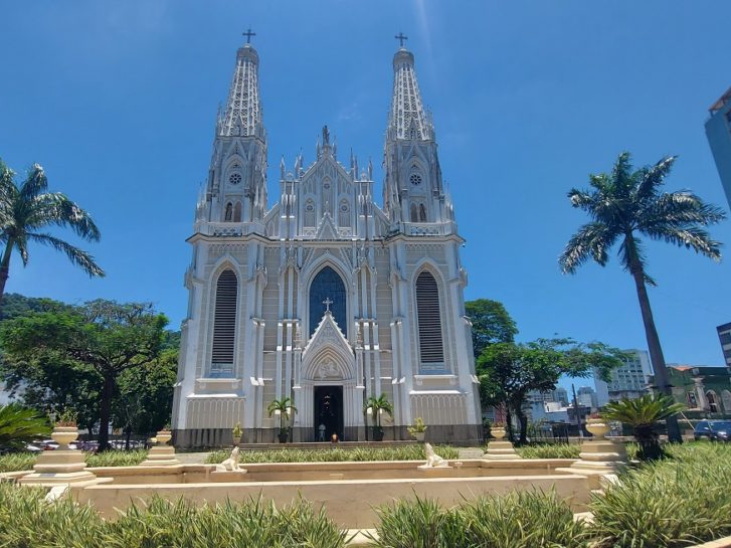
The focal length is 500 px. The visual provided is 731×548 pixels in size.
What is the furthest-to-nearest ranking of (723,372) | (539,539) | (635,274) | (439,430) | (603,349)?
(723,372), (603,349), (439,430), (635,274), (539,539)

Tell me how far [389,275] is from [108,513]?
25.4 m

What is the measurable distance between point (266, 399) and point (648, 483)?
2376cm

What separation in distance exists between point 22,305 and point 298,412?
68126 mm

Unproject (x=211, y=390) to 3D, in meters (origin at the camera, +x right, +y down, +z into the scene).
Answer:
(-8.67, 6.53, 27.41)

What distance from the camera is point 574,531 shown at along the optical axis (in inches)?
207

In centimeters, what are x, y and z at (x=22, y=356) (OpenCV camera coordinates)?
(-2063, 495, 2853)

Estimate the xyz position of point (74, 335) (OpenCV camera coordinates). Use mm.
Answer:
(-16526, 3474, 27169)

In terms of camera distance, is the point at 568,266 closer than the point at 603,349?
Yes

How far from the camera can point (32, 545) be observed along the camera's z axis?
4801 mm

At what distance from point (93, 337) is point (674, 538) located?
29207mm

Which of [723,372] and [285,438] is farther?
[723,372]

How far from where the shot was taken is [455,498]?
713 centimetres

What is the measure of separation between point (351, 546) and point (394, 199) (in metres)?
30.3

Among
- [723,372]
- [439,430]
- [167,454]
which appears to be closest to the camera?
[167,454]

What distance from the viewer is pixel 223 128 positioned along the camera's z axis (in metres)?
35.1

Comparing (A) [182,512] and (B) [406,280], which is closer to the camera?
(A) [182,512]

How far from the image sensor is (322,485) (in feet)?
22.4

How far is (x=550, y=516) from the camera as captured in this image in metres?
5.28

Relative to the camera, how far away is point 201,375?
27.7 metres

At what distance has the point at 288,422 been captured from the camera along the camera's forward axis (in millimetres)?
27103

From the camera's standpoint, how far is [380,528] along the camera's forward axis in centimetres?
523

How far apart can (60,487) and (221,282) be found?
23.1 m
